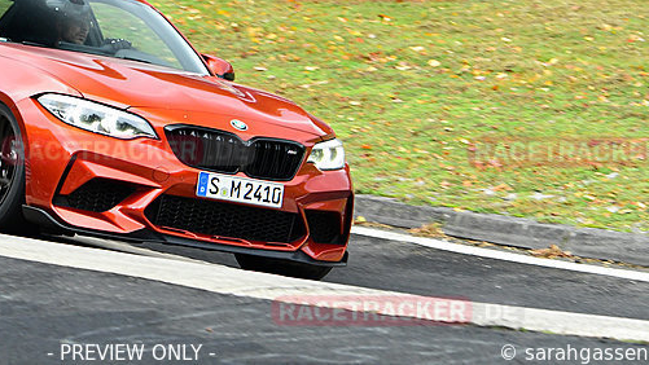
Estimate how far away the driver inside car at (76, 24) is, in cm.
1540.6
